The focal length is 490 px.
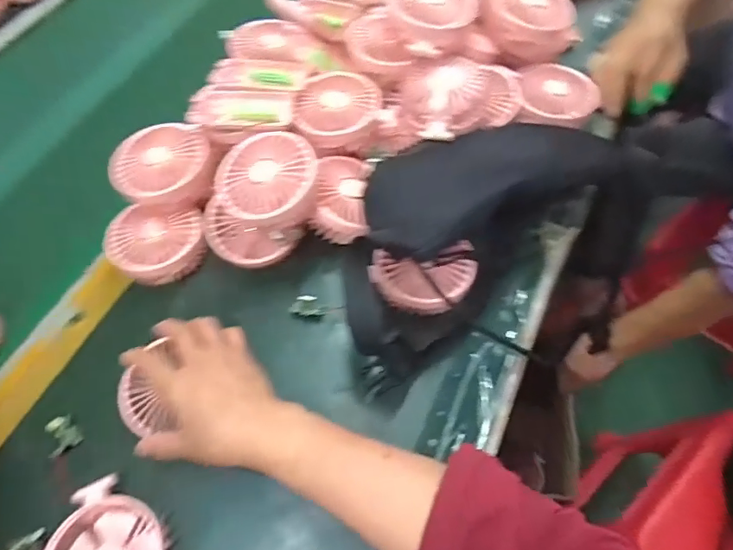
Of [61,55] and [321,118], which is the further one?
[61,55]

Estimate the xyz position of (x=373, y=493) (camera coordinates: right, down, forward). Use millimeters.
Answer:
(5, 156, 353)

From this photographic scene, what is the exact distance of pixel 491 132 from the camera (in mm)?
495

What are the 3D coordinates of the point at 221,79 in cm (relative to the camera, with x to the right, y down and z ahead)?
(-15.1, -20.3, 50.1)

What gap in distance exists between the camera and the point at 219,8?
0.718m

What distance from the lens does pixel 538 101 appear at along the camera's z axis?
1.804ft

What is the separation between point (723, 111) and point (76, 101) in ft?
3.538

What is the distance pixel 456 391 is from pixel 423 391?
0.096ft

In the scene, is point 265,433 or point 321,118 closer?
point 265,433

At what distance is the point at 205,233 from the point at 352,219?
14.3 cm

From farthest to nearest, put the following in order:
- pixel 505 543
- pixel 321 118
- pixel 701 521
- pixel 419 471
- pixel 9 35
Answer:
pixel 9 35 > pixel 701 521 > pixel 321 118 > pixel 419 471 > pixel 505 543

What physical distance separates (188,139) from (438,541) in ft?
1.345

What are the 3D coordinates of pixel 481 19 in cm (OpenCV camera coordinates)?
(13.3, -29.6, 56.5)

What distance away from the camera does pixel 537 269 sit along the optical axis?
494 millimetres

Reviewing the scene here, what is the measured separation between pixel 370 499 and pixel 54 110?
807mm

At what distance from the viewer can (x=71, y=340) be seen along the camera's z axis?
461 mm

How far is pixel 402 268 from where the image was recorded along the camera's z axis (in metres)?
0.443

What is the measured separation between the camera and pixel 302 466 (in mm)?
348

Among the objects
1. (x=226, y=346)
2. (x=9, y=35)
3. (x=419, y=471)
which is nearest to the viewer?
(x=419, y=471)

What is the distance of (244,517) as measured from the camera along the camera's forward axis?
47.3cm

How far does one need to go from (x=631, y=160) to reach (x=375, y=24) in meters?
0.300

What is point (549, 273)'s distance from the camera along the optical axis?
490 mm
